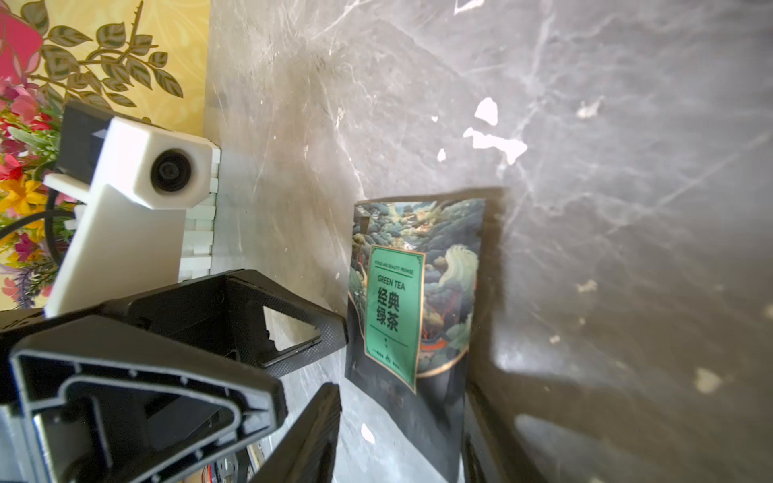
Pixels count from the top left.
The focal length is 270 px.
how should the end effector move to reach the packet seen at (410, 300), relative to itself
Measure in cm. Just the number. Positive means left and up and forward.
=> -0.6, +1.9, +2.7
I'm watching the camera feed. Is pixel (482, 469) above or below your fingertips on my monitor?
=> below
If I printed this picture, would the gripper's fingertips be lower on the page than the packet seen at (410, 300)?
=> yes
